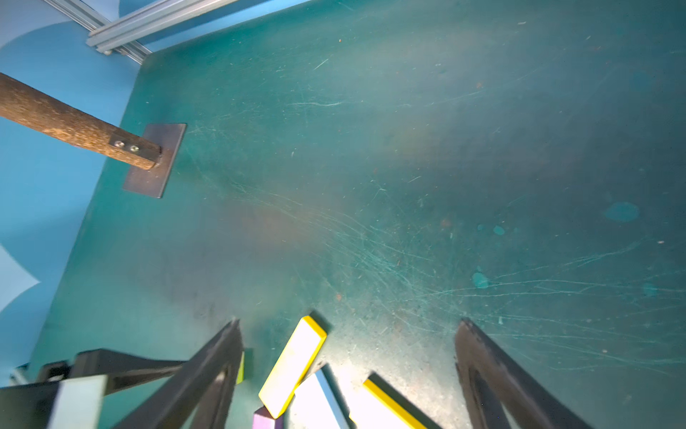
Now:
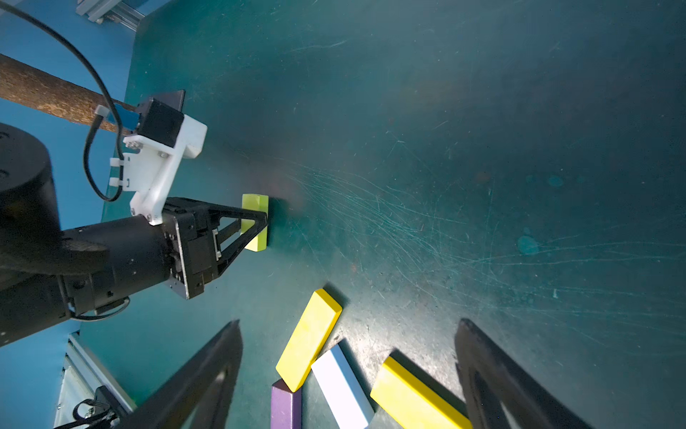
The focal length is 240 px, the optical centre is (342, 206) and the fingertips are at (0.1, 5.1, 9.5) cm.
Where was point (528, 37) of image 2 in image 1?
[479, 120]
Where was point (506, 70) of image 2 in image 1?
[463, 142]
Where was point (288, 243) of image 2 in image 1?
[278, 273]
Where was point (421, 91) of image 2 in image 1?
[400, 151]
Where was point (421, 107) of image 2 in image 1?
[400, 163]
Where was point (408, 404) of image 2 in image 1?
[384, 422]
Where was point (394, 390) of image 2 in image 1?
[372, 410]
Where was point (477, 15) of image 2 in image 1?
[443, 99]
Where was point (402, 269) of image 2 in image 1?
[381, 299]
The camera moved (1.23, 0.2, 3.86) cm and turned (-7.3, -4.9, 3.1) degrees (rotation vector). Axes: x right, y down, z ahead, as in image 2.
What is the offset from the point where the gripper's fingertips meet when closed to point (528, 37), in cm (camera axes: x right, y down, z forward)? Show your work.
Match in image 1: (479, 120)
Lens distortion: small
With the camera's turn undone = (479, 120) rotated by (7.3, 4.9, -3.1) degrees = (511, 68)
Disparity in y = 68 - 37 = 31 px
Pixels from centre = 68 - 206 = -138 px
Depth = (focal length * move down - pixels from centre * move ahead) / disparity = (240 * 0.2 - (-138) * 3.86) / 31 = (48 - (-532.68)) / 31 = 580.68 / 31 = 18.7 cm
Right of the camera: about 14.6 cm
Down from the camera: about -12.3 cm
From the fingertips = (right, down, depth) - fingertips = (14.6, -12.3, 18.7) - (0.1, 5.1, 9.5) = (14.5, -17.4, 9.2) cm
Between the fingers? no
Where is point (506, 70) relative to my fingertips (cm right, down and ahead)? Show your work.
Match in image 1: (463, 142)
Lens distortion: small, but non-square pixels can throw off triangulation
Depth: about 19.2 cm
Right of the camera: about 13.2 cm
Down from the camera: about -10.1 cm
From the fingertips = (right, down, depth) - fingertips = (13.2, -10.1, 19.2) - (0.1, 5.1, 9.5) = (13.1, -15.2, 9.7) cm
Between the fingers? no
